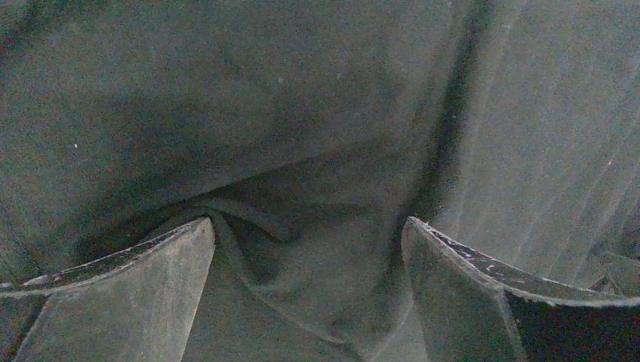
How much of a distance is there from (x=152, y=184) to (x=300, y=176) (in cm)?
6.4

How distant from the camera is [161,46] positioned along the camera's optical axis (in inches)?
4.43

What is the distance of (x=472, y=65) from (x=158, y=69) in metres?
0.15

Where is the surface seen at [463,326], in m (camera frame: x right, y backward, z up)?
(0.037, -0.083, -0.037)

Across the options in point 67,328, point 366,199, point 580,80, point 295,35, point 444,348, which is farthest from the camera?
point 580,80

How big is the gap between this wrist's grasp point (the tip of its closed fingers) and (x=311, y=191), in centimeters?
1.9

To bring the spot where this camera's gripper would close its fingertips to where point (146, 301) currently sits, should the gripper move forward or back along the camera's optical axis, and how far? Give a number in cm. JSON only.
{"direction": "back", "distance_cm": 5.8}

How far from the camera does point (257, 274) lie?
0.17 metres

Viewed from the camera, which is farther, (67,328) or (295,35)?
(295,35)

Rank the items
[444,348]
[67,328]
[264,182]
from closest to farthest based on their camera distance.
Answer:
1. [67,328]
2. [444,348]
3. [264,182]

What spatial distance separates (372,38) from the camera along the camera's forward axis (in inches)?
5.53

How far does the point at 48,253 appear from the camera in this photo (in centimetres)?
12.5

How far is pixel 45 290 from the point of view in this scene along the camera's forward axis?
6.1 cm

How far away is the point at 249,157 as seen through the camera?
0.468ft

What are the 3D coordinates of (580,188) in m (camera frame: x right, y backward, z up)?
(0.207, -0.255, -0.004)

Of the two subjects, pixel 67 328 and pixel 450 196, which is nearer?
pixel 67 328

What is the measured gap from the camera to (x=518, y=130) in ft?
0.66

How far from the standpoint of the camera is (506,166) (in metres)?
0.21

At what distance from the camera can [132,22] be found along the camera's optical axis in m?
0.11

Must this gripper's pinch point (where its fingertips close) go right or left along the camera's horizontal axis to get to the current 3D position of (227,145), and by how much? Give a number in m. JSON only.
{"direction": "left", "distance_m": 0.032}

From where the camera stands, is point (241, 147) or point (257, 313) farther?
point (257, 313)

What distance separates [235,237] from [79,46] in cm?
9.5

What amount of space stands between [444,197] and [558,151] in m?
0.10

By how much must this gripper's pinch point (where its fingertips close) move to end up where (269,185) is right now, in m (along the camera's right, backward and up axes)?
(-0.017, -0.005, 0.016)

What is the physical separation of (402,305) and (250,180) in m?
0.13

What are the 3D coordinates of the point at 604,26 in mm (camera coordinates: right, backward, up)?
(174, -197, 96)

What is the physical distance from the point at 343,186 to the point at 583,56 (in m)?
0.17
